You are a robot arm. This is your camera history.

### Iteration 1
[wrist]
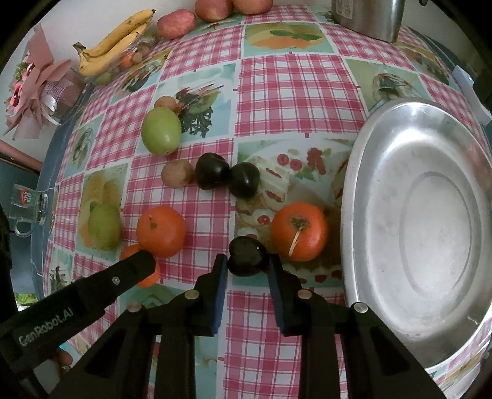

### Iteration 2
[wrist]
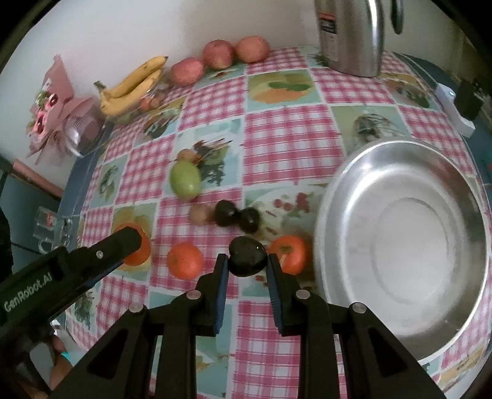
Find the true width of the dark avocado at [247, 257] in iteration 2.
2.4 cm
